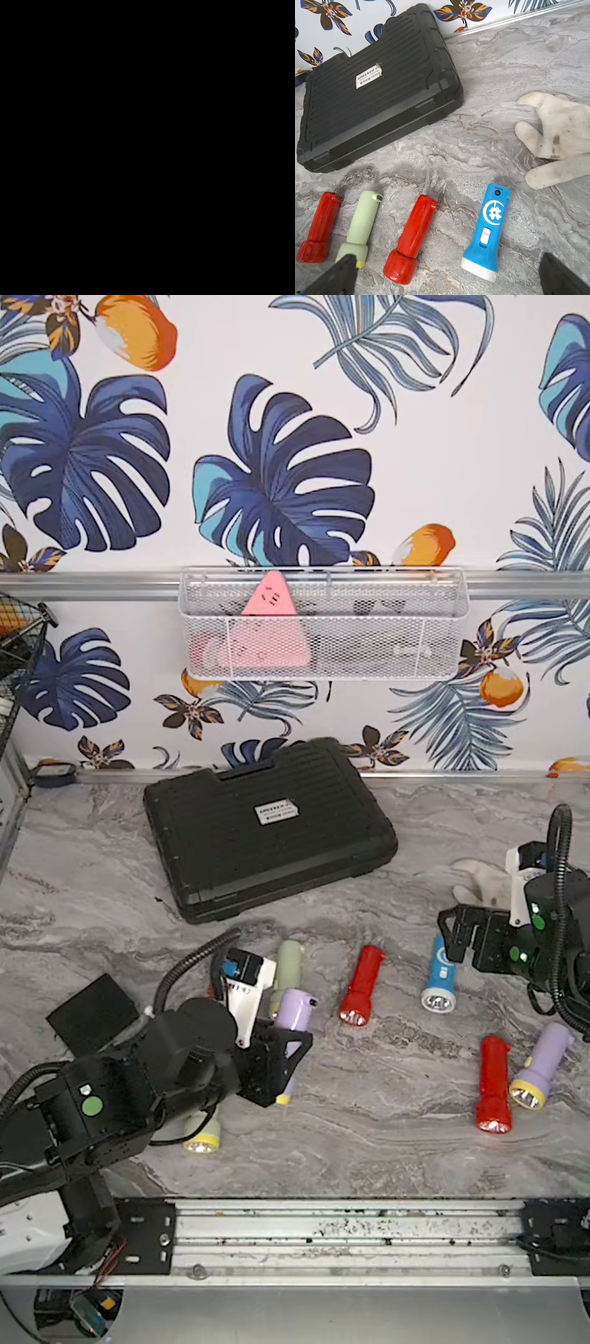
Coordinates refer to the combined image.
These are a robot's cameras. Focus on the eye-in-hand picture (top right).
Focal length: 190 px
For the white glove seen at x=580, y=136, what's the left/right correction for the gripper? Roughly is fine.

7 inches right.

what's the forward distance to the white glove seen at x=580, y=136 from the fingertips along the tool axis
Roughly is fine.

8 inches.

